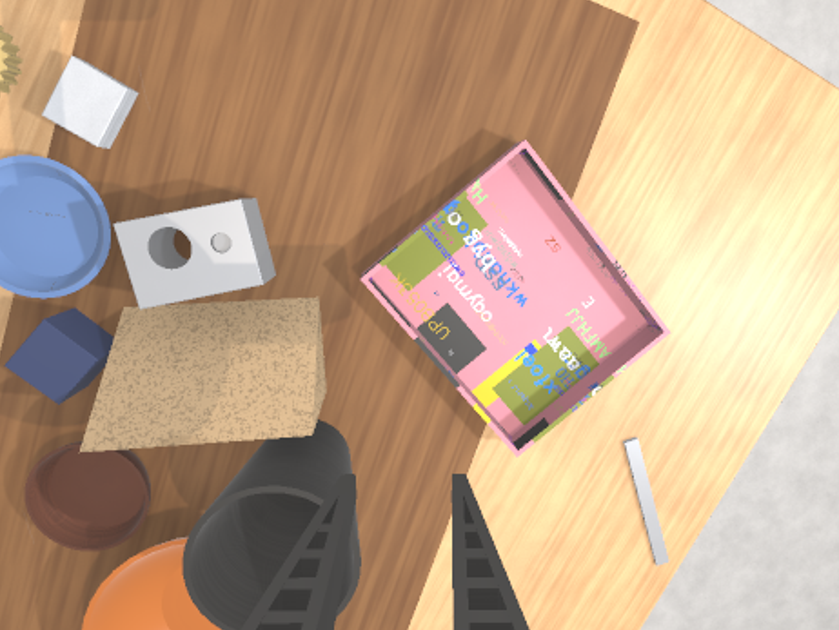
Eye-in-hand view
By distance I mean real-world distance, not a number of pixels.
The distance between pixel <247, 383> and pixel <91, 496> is 13.7 cm.
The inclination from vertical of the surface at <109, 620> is 33 degrees.
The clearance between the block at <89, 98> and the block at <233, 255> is 4.0 cm.
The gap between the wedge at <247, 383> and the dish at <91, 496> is 2.2 cm.
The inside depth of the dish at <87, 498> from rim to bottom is 1.5 cm.
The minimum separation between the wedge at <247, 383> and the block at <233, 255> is 0.4 cm.
